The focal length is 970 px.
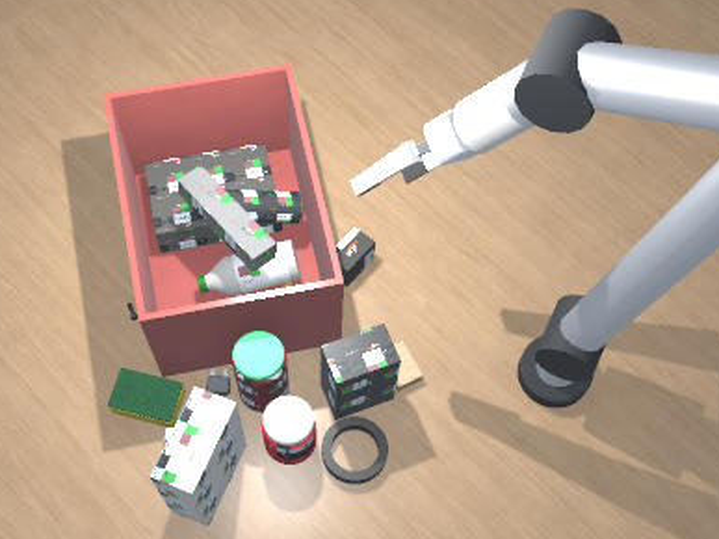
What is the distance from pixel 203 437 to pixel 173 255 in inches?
17.67

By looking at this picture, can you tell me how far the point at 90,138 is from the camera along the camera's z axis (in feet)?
5.854

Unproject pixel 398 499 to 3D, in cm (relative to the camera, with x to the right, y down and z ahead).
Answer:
(6.1, 36.0, 149.5)

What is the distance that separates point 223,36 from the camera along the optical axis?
6.237ft

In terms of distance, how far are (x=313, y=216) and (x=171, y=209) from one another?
246 millimetres

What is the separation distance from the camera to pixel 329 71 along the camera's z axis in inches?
73.68

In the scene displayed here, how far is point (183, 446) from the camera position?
1315mm

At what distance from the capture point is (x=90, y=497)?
1.478 meters

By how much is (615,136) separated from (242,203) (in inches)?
28.33

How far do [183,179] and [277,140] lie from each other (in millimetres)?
274

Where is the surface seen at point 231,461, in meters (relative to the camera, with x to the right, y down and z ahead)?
(-0.196, 0.293, 1.455)

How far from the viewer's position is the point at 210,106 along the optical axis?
1.631 m

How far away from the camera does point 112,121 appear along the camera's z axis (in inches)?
60.47

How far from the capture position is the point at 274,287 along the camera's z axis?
5.431ft

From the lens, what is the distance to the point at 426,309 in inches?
64.95

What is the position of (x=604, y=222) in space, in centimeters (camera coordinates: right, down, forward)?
(43.3, -8.1, 174.2)
